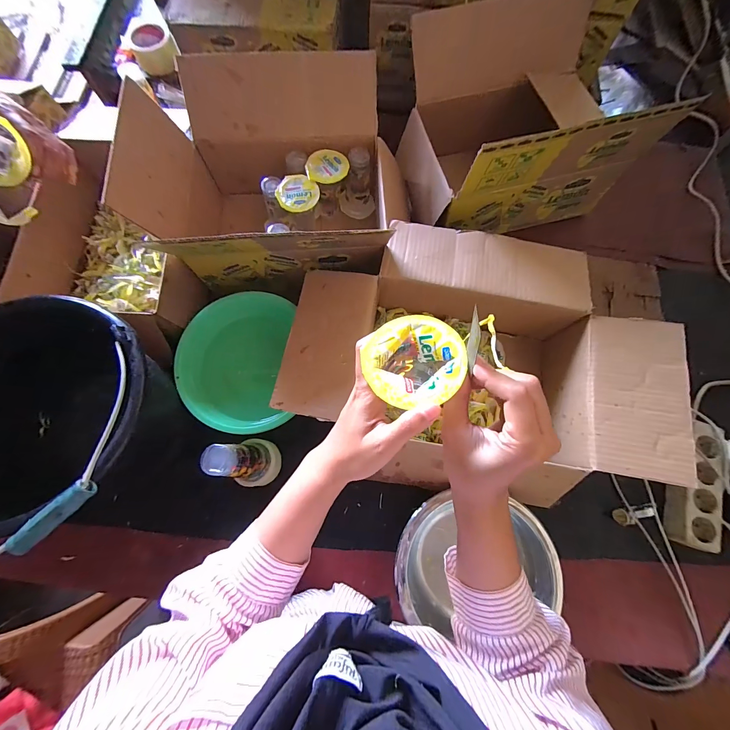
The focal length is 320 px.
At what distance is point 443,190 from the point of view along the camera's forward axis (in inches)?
22.11

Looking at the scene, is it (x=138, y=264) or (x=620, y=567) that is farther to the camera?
(x=138, y=264)

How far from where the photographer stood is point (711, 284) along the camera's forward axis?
0.625 m

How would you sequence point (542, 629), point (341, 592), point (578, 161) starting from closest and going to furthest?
point (542, 629) → point (341, 592) → point (578, 161)

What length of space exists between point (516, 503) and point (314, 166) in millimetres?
649

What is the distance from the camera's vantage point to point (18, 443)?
1.422 feet

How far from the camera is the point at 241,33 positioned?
2.093 feet

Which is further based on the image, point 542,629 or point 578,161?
point 578,161

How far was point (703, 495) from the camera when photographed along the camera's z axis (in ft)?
1.655

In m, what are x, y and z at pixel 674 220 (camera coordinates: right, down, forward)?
(0.689, -0.321, 0.709)

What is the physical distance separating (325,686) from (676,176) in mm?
1093

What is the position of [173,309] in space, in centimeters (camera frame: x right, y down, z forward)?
(-31.2, -9.1, 52.1)

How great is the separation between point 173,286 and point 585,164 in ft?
2.314

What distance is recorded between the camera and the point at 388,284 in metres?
0.512

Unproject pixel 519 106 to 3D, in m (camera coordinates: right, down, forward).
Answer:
(0.282, -0.472, 0.583)

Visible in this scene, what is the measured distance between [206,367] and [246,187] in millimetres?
389

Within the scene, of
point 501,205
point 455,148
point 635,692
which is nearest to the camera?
point 501,205

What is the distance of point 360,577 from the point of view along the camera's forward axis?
501 millimetres

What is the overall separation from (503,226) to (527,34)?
13.06 inches

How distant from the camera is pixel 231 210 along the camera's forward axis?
688 millimetres

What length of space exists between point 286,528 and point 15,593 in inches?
54.72

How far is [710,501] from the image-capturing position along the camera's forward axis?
0.496 metres

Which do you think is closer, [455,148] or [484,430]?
[484,430]
